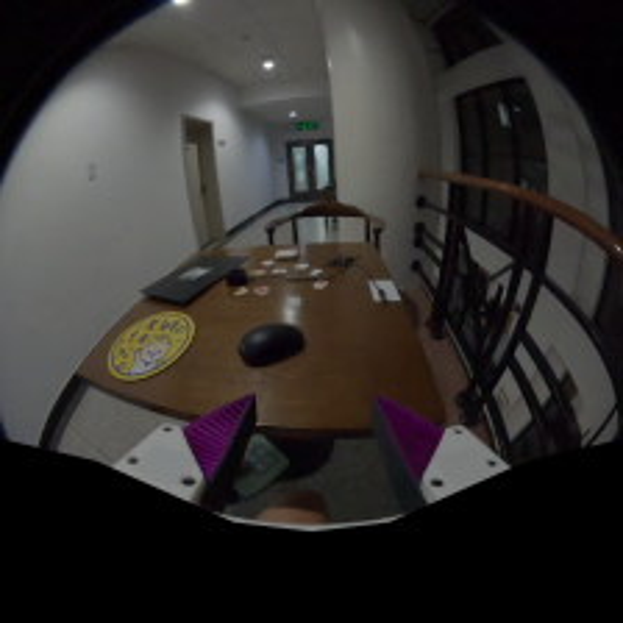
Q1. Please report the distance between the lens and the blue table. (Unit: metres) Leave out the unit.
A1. not visible

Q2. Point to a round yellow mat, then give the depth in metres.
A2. x=151, y=346, 0.41 m

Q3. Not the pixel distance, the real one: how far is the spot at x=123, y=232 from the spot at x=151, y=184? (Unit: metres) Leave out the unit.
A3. 0.63

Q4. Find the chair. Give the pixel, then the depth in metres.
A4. x=332, y=209, 1.43 m

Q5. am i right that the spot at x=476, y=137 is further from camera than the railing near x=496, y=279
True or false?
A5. true

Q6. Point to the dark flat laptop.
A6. x=190, y=282

